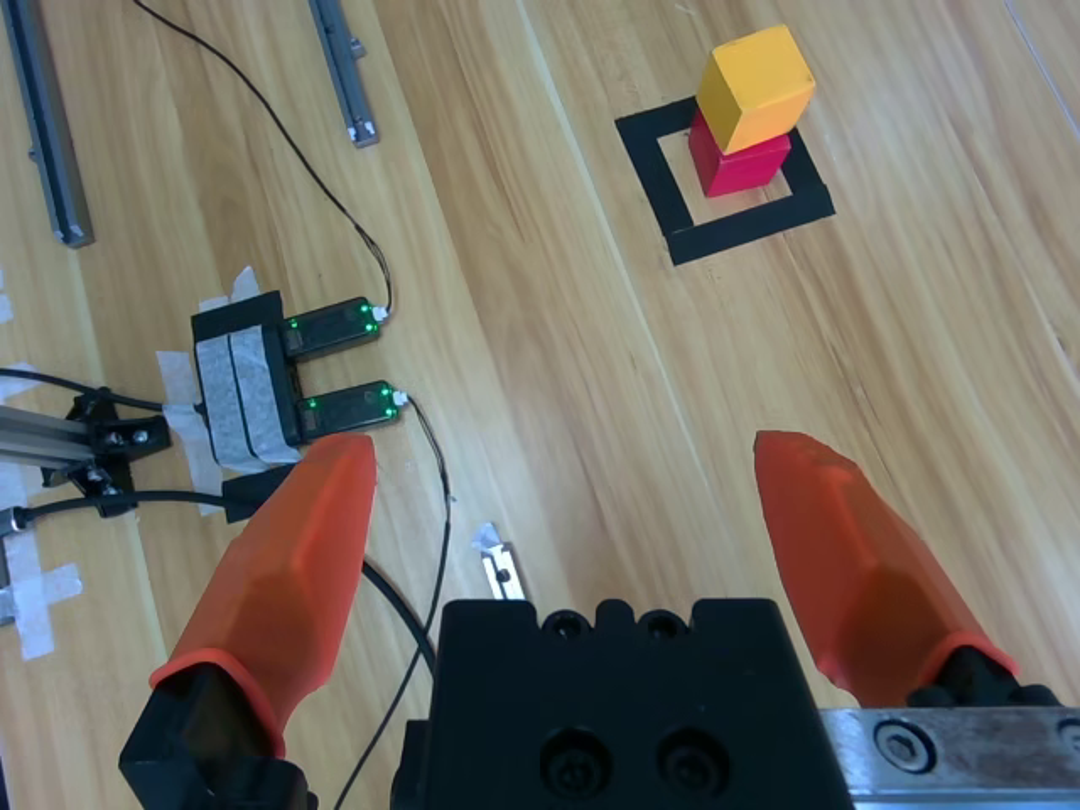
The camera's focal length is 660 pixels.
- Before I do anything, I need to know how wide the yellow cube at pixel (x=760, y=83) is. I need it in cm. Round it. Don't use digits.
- five centimetres
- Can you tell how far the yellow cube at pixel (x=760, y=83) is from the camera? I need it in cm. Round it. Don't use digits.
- thirty-two centimetres
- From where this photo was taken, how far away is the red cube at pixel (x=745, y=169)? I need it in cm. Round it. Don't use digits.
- thirty-seven centimetres
